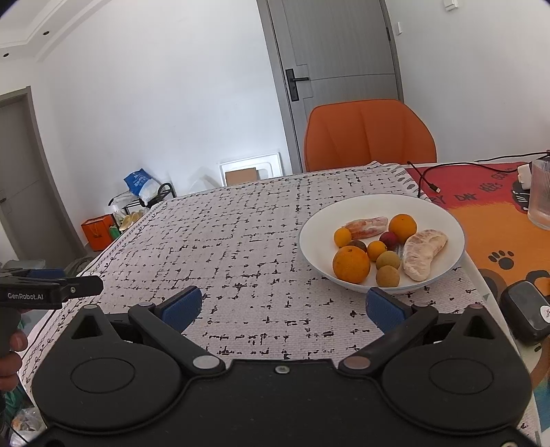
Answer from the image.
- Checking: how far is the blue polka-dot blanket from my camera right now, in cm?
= no blue polka-dot blanket in view
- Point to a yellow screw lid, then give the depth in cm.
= yellow screw lid not found
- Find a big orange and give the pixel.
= 351,265
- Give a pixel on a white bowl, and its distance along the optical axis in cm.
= 447,220, 28.4 cm
